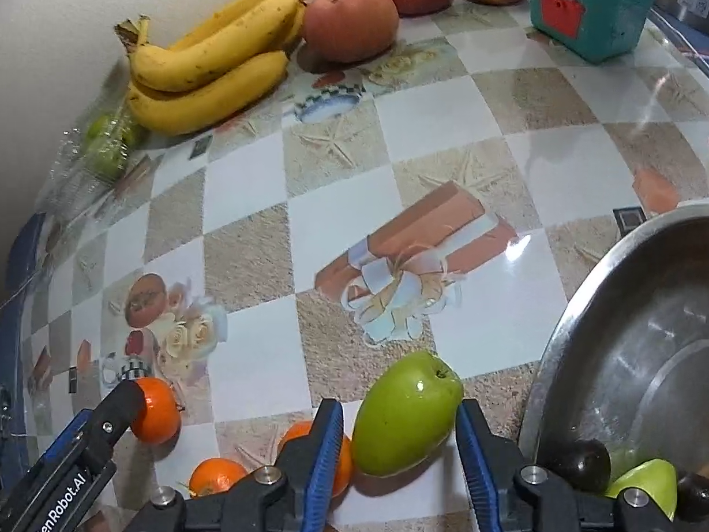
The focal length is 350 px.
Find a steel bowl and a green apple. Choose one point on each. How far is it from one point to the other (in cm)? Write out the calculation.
Steel bowl: at (686, 279), depth ≈ 13.7 cm
Green apple: at (406, 421), depth ≈ 12.9 cm
Difference across the image ≈ 15.8 cm
Depth difference = 13.7 − 12.9 = 0.8 cm
Straight-line distance = √(difference across the image² + depth difference²) = √(15.8² + 0.8²) = 15.8 cm
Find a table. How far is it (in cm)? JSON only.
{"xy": [340, 198], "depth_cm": 19.3}
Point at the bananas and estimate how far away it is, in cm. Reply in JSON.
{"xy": [213, 60], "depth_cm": 19.0}
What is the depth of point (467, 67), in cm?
19.7
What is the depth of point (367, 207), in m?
0.19
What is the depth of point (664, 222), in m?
0.12
